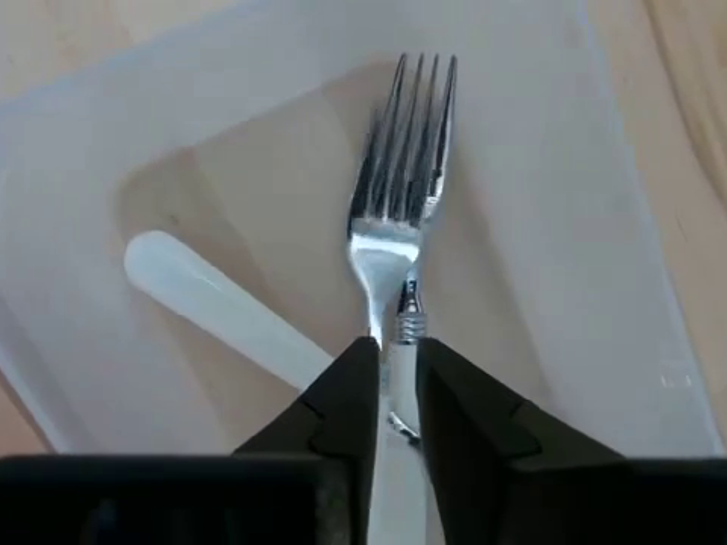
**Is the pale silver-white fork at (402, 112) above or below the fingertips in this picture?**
above

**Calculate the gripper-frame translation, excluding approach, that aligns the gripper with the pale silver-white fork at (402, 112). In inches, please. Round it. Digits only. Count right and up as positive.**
[0, 2]

